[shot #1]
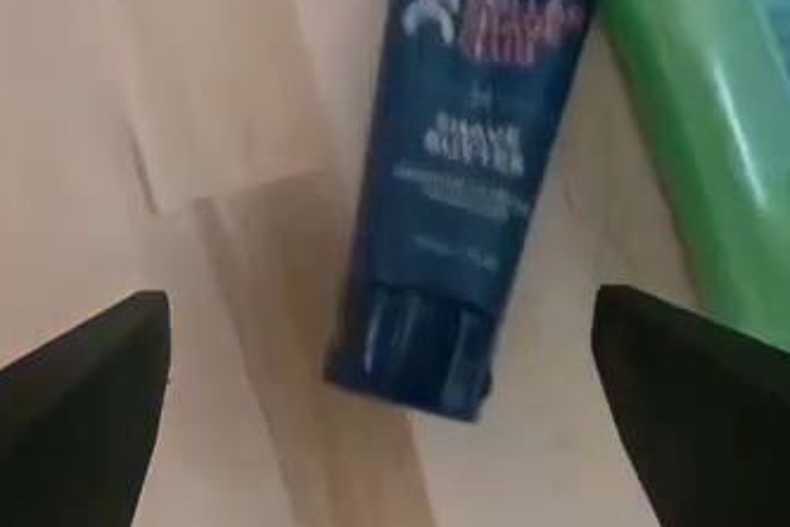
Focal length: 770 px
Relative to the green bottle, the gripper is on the left.
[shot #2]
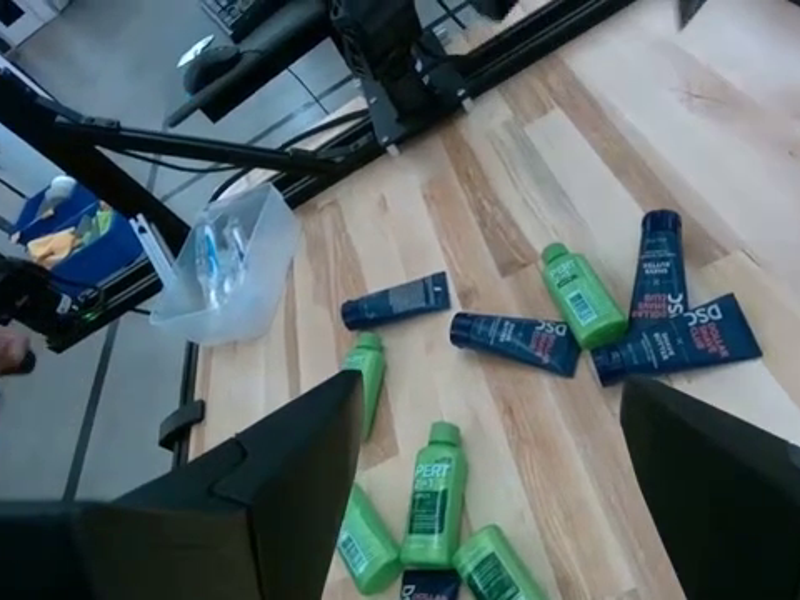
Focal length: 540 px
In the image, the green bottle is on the right.
